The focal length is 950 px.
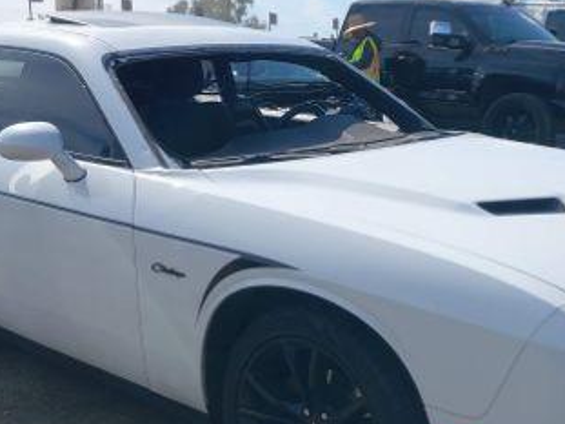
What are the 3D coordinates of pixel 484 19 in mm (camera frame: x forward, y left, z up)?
(10091, -2154, 2054)

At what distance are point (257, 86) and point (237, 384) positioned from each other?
5.41 ft

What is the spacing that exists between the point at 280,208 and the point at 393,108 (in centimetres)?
163

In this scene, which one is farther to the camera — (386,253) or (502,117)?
(502,117)

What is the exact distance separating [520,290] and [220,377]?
116 cm

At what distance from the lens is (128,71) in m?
3.57

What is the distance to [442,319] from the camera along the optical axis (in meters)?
2.35

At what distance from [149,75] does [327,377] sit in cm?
147

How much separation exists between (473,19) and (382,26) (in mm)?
1094

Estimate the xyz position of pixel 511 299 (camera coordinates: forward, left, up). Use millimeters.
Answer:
(2281, -557, -212)

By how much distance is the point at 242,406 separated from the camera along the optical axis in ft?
9.66

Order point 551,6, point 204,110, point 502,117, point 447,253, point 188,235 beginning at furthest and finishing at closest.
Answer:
point 551,6 → point 502,117 → point 204,110 → point 188,235 → point 447,253

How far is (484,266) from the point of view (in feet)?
7.77

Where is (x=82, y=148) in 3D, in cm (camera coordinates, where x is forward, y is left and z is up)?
(348, 73, 23)

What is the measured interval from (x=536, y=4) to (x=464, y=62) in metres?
4.29

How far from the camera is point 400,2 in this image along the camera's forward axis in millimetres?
10599

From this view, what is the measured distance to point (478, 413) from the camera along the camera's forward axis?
2331 millimetres

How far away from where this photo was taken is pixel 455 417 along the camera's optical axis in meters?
2.38

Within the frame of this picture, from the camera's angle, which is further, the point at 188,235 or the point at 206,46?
the point at 206,46

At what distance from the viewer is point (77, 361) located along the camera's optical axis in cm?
360

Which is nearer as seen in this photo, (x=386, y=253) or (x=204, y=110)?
(x=386, y=253)

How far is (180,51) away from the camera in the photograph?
3784 millimetres

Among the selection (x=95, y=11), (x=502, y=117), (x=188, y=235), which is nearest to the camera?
(x=188, y=235)
